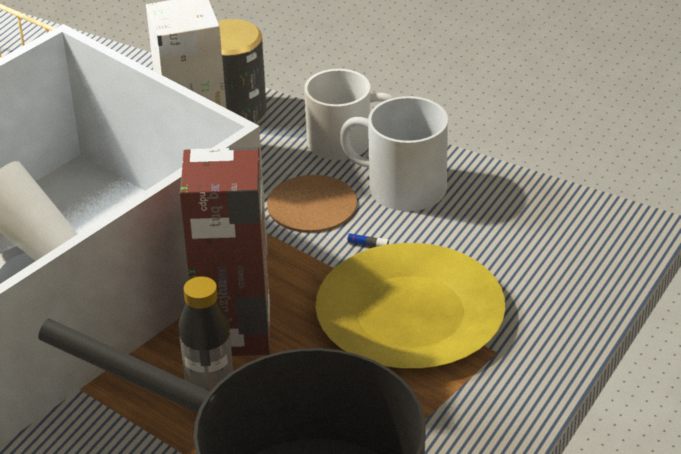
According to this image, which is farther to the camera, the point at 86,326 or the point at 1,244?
the point at 1,244

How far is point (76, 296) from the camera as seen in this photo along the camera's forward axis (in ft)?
5.341

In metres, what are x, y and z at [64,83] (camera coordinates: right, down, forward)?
(-0.308, -0.160, 1.921)

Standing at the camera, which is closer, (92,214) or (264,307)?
(264,307)

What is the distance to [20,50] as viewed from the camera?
1.856 m

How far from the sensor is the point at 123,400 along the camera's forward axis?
66.02 inches

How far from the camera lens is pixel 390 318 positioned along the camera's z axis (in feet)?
5.755

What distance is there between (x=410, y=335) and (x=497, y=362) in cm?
9.3

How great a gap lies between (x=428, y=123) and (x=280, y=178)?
7.08 inches

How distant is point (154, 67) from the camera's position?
6.282 feet

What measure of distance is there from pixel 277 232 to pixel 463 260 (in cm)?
21.2

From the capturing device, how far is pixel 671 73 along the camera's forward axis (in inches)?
145.42

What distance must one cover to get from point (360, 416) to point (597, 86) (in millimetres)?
2190

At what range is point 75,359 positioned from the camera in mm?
1666

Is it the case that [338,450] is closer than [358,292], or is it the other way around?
[338,450]

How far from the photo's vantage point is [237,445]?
62.43 inches

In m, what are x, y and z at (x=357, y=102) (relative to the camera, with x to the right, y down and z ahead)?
(0.020, -0.140, 1.932)

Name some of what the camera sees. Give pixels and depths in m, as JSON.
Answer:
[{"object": "coaster", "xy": [311, 203], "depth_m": 1.905}, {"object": "bottle", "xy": [204, 335], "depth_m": 1.594}]
